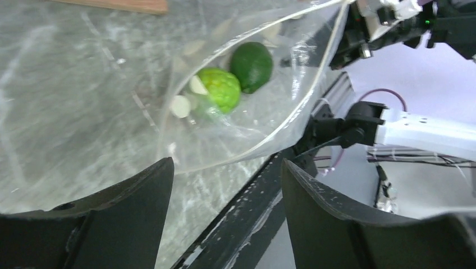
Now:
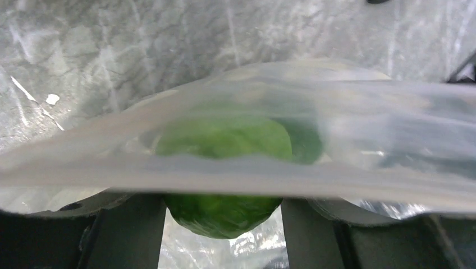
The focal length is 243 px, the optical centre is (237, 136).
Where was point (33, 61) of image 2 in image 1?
[115, 41]
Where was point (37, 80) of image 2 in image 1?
[115, 50]
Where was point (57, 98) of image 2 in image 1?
[124, 61]
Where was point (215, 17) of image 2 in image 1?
[198, 36]
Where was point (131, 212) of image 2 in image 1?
on the gripper
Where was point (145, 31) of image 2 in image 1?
[166, 37]
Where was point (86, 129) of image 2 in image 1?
[136, 79]
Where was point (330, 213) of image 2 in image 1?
on the gripper
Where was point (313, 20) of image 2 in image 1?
hidden
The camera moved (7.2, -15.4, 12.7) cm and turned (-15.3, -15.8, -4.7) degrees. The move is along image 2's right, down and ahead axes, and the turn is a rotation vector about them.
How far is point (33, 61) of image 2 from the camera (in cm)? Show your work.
Same point in image 1: (115, 41)
Lens distortion: small
Corrected for the turn = (115, 41) rotated by (15.3, 15.8, 4.7) degrees = (190, -39)
Shift in x = 190 − 33 = 157 px
Pixels from centre = 190 − 237 = -47 px
Depth = (focal length × move right − pixels from centre × move ahead) / shift = (243 × 7.2 − (-47) × 12.7) / 157 = (1749.6 − (-596.9)) / 157 = 2346.5 / 157 = 14.9 cm
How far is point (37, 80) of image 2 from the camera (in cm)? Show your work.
Same point in image 1: (115, 50)
Lens distortion: small
Corrected for the turn = (115, 50) rotated by (15.3, 15.8, 4.7) degrees = (190, -28)
Shift in x = 190 − 37 = 153 px
Pixels from centre = 190 − 237 = -47 px
Depth = (focal length × move right − pixels from centre × move ahead) / shift = (243 × 7.2 − (-47) × 12.7) / 153 = (1749.6 − (-596.9)) / 153 = 2346.5 / 153 = 15.3 cm
